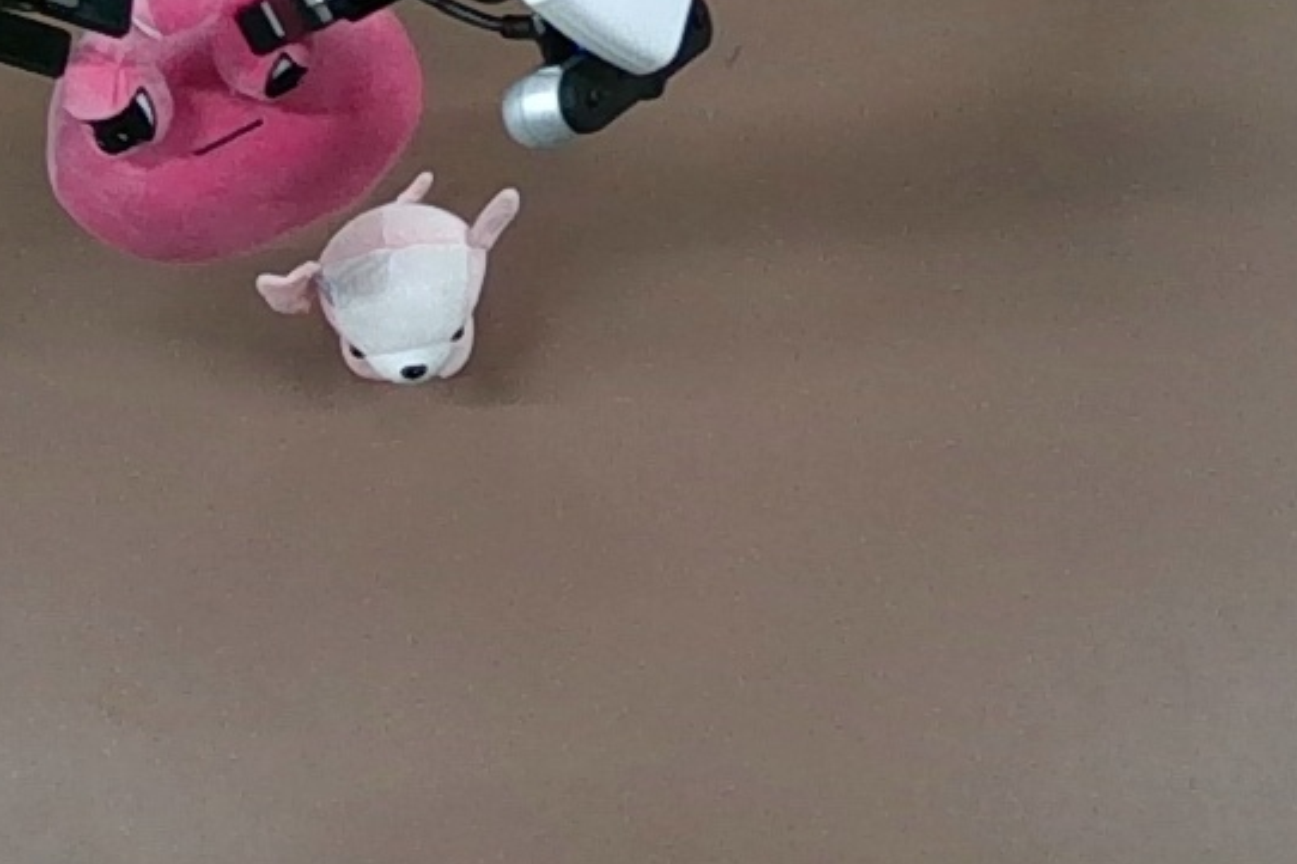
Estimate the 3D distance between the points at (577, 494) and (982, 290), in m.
0.32
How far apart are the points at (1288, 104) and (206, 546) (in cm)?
84.9
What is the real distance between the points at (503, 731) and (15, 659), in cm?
32.8
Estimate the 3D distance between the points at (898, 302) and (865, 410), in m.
0.08
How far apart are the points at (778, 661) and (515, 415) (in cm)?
24.2
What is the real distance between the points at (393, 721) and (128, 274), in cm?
37.5
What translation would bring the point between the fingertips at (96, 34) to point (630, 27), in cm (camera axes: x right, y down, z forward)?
21.8, 1.6, -12.9
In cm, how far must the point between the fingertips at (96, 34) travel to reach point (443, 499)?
50.3
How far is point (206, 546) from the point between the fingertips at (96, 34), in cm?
50.6
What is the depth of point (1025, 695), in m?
1.02
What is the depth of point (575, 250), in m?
1.14
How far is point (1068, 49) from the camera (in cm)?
118.9
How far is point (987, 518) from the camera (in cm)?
106.6
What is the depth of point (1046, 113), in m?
1.17
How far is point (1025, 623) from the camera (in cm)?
104.4
